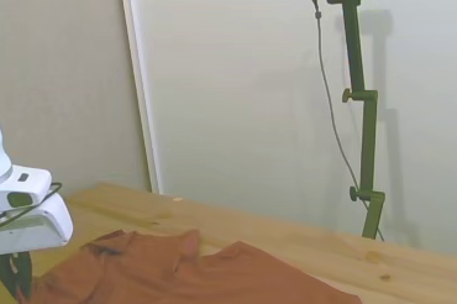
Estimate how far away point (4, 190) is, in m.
0.649
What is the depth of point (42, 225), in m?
0.687
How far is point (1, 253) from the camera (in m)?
0.714
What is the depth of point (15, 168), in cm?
70.2
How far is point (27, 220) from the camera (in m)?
0.687
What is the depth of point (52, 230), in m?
0.689
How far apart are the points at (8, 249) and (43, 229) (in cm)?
6.4
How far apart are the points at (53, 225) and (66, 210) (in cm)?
3.2
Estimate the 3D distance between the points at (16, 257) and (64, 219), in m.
0.098
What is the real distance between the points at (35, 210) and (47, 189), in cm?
3.2
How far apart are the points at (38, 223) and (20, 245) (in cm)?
4.7
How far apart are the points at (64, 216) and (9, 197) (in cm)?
8.6
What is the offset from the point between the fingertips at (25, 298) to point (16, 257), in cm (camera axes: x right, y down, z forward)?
0.0, -7.4, -4.2
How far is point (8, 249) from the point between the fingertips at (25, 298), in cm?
10.6
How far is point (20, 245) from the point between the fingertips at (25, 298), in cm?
11.3
